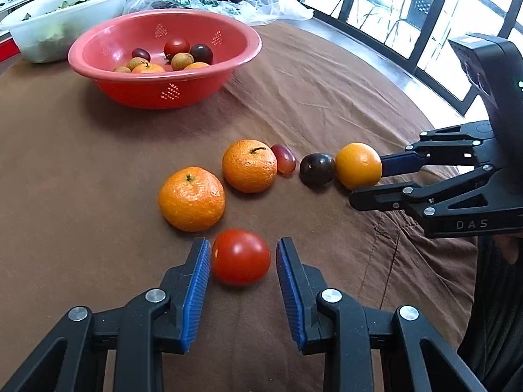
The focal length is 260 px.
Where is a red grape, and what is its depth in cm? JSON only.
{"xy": [284, 157], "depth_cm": 19.9}
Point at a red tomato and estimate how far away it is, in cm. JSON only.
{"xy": [240, 255], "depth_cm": 12.3}
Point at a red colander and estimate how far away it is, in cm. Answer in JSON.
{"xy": [105, 48], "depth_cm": 24.2}
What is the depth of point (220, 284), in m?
0.144
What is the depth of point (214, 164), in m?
0.201
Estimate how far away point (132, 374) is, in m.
0.045
